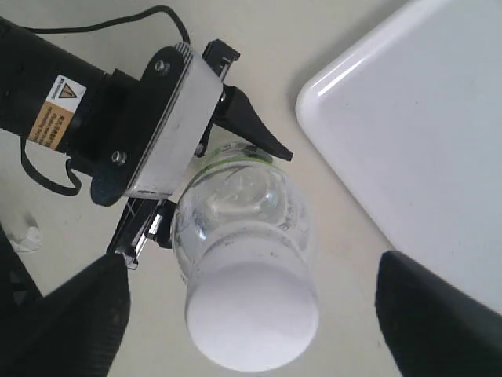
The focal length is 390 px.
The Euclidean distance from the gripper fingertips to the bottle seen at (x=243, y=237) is 0.014 m.
